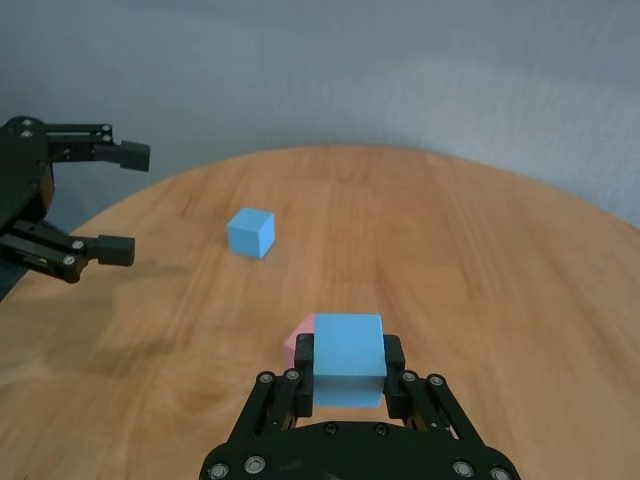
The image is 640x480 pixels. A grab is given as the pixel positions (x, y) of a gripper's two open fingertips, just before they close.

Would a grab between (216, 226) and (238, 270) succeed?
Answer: No

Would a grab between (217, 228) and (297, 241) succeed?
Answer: Yes

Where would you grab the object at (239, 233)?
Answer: [[215, 242], [283, 251]]

